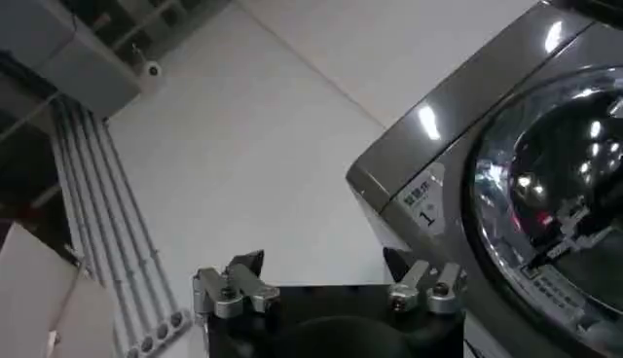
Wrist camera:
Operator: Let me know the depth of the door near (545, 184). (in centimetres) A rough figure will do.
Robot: around 62cm
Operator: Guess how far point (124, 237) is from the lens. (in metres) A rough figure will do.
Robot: around 1.96m
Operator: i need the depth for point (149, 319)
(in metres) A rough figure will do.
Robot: around 1.64m
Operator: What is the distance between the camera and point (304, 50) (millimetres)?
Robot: around 2174mm
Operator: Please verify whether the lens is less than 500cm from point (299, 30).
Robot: yes
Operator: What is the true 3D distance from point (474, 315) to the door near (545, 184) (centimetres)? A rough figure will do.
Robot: around 29cm
